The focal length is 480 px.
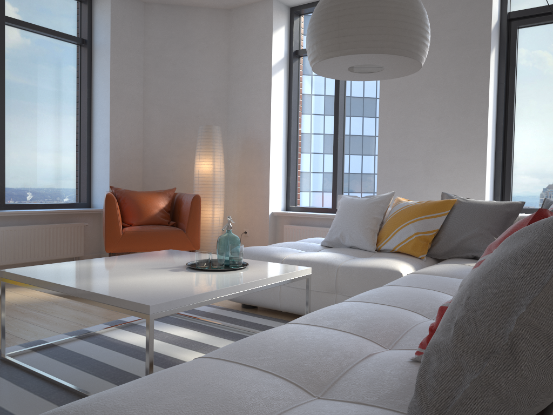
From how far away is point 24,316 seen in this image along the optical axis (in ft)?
10.2

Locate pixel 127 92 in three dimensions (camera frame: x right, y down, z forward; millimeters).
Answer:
(-1693, -1307, 5430)

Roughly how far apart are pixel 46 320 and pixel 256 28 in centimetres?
391

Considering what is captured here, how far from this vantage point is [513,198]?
442 centimetres

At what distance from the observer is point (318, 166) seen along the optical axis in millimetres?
5606

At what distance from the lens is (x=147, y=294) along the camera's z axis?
184 cm

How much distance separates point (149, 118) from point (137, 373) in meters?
4.00

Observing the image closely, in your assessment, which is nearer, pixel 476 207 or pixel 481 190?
pixel 476 207

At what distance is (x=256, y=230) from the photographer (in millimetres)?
5563

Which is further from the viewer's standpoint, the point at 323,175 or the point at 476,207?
the point at 323,175

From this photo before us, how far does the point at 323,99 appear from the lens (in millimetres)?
5550

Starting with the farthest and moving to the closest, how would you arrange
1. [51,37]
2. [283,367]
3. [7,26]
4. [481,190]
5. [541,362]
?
[51,37] → [7,26] → [481,190] → [283,367] → [541,362]

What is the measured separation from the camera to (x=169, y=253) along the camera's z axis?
3002 mm

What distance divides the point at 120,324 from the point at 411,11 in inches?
91.3

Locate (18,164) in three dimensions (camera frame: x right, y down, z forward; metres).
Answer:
(-2.66, -0.45, 4.93)

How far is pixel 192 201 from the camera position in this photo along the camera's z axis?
4.57 m

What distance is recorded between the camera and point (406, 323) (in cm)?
159

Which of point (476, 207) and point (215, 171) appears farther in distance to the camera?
point (215, 171)

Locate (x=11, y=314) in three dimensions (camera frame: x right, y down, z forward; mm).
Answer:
(-1741, 705, 3148)

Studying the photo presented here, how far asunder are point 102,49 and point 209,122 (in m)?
1.41

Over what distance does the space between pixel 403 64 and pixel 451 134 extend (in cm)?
222

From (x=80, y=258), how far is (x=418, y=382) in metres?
4.99

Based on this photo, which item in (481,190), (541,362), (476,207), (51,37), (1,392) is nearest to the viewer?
(541,362)
